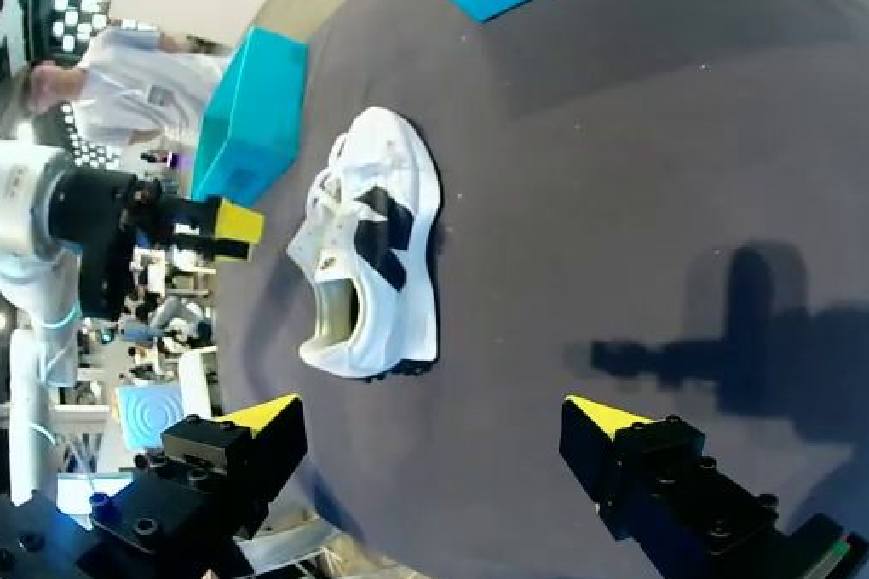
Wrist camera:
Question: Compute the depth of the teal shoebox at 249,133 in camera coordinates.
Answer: Around 0.520 m.

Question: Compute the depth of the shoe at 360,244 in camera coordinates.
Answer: Around 0.309 m.

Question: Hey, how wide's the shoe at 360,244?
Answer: Roughly 0.132 m.

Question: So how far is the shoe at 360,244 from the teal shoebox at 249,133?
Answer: It comes to 0.389 m.

